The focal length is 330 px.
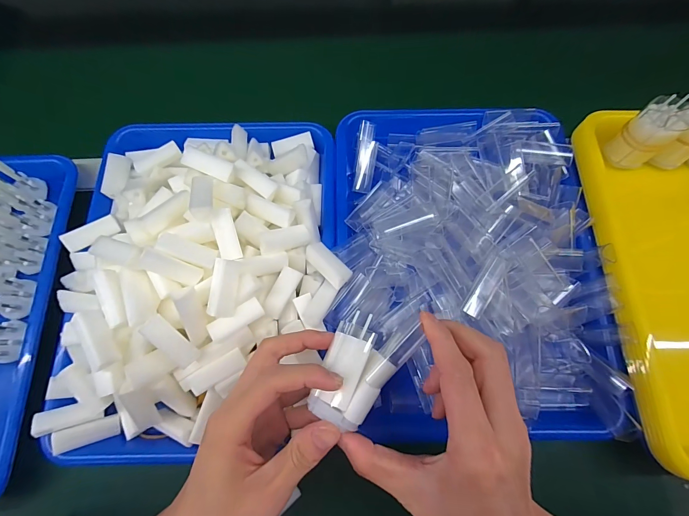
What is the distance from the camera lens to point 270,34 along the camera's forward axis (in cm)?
101.1

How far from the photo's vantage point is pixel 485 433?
173mm

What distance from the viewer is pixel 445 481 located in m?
0.183

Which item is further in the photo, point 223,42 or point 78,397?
point 223,42

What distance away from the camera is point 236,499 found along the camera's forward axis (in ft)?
0.625

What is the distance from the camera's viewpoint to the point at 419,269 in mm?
302

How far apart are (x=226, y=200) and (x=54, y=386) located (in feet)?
0.668

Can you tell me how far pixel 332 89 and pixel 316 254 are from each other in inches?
36.09

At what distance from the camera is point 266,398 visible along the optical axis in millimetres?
196

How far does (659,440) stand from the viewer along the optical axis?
0.253 metres

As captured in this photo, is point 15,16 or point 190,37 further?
point 190,37

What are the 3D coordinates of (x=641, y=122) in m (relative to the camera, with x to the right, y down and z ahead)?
(0.274, -0.125, 0.303)

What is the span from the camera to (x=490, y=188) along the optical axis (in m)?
0.303

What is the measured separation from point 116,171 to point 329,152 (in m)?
0.223

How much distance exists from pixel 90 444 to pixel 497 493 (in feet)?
1.030

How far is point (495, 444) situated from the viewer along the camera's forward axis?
0.556 feet

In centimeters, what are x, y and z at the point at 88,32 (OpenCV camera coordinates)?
(-63.3, -55.9, 81.2)

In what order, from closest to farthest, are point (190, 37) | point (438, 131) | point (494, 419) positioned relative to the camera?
point (494, 419)
point (438, 131)
point (190, 37)

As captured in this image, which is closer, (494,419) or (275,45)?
(494,419)

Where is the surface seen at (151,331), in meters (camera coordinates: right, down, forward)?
(-0.146, 0.056, 0.249)

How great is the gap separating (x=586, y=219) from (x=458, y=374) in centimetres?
23.3

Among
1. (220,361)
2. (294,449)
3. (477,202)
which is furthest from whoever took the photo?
(477,202)

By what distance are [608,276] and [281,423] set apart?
310 mm
